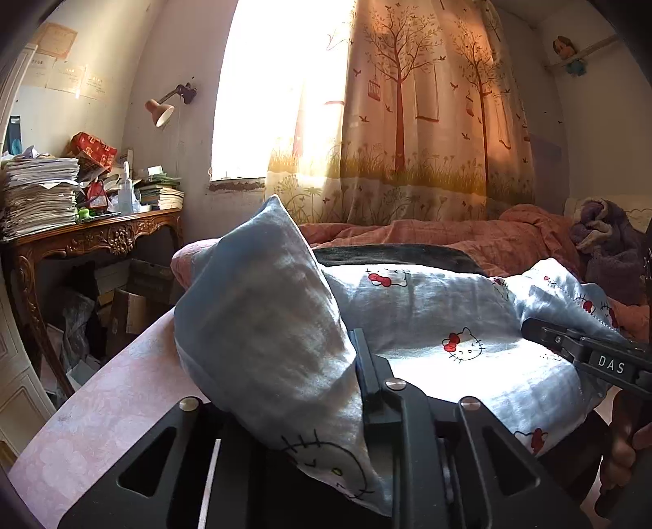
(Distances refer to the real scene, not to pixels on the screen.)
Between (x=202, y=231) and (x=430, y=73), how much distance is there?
1411 millimetres

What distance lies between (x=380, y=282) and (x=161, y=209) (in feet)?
3.651

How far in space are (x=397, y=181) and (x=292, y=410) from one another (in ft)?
3.843

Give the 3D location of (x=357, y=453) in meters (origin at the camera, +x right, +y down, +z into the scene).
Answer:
(0.010, 0.056, 0.061)

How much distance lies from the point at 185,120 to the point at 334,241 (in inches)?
41.46

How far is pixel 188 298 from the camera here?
7.6 centimetres

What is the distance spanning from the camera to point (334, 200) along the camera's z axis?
1.049 meters

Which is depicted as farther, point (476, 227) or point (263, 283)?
point (476, 227)

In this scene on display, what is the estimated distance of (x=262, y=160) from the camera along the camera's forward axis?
106.6 cm

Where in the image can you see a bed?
(102, 411)

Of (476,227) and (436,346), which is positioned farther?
(476,227)

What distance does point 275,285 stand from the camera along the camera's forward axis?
8.2 cm

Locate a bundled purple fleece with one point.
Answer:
[603,240]

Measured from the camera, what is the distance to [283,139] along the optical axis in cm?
96.3

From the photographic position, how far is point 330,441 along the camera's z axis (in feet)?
0.204

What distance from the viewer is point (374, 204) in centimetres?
109.5

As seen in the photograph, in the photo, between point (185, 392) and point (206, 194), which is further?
point (206, 194)

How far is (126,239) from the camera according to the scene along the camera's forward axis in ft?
2.225

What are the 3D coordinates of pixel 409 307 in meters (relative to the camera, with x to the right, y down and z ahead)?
(0.050, 0.021, 0.143)
